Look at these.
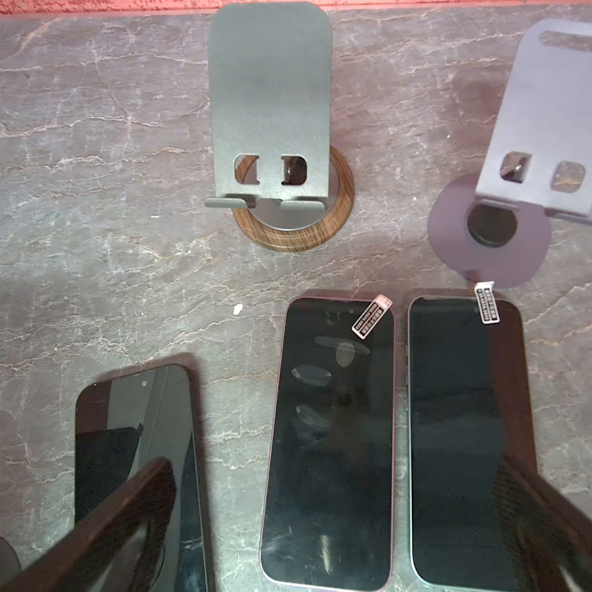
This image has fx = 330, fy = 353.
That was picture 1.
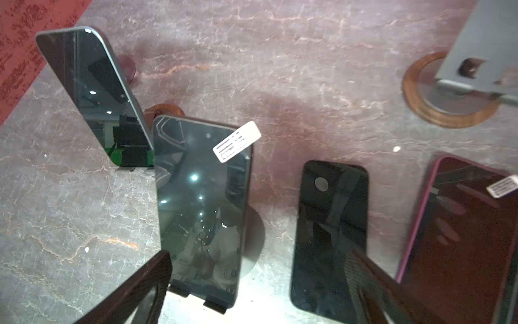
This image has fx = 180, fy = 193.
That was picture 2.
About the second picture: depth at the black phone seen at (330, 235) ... 197 millimetres
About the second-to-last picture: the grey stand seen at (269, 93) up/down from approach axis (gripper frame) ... up 94 millimetres
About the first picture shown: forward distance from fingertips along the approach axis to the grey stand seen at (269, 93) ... 146 millimetres
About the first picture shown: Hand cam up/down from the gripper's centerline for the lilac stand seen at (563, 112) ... up
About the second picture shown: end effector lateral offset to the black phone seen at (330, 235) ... right 83 millimetres
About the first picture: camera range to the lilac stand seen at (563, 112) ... 166 millimetres
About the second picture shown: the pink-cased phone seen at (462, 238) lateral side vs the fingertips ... right
